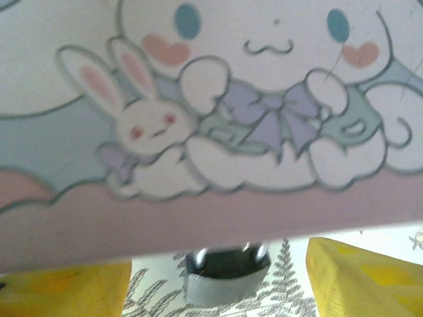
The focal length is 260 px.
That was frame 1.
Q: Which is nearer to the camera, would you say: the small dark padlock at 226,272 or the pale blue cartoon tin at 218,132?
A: The pale blue cartoon tin
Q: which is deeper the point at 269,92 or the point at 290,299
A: The point at 290,299
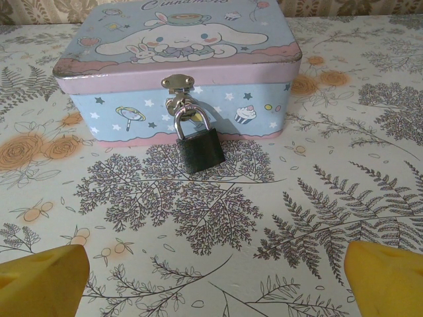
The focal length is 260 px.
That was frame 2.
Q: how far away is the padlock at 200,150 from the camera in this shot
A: 7.9 in
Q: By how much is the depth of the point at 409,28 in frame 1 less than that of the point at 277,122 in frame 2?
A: 6.0 in
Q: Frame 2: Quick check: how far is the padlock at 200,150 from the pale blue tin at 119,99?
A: 2.8 in
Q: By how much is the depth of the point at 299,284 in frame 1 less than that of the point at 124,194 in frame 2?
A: 3.0 in
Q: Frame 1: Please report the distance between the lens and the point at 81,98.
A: 1.8 in
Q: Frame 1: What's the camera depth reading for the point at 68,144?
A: 1.8 in
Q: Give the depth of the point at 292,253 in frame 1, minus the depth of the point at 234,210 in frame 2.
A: -2.4 in
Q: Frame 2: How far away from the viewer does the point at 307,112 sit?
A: 9.8 in
